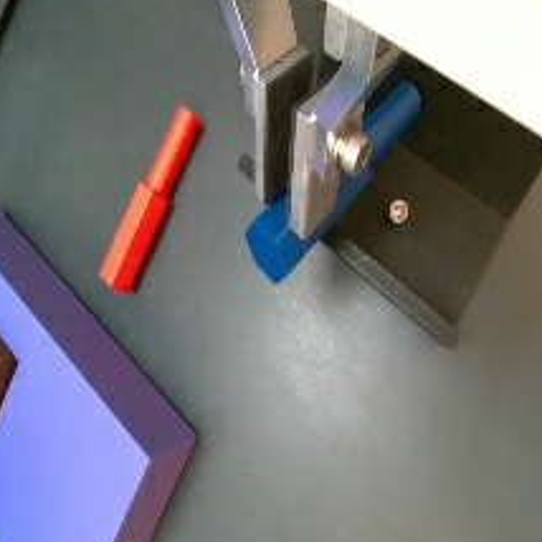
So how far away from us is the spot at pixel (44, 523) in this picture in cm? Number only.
21.8
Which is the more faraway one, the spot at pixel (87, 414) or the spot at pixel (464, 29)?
spot at pixel (87, 414)
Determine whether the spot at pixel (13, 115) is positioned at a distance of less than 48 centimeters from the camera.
yes
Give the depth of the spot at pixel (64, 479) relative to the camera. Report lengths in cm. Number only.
21.6
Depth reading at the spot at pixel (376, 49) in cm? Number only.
9.9
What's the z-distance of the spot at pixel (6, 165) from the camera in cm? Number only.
32.6
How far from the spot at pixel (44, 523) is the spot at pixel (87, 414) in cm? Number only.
5.4
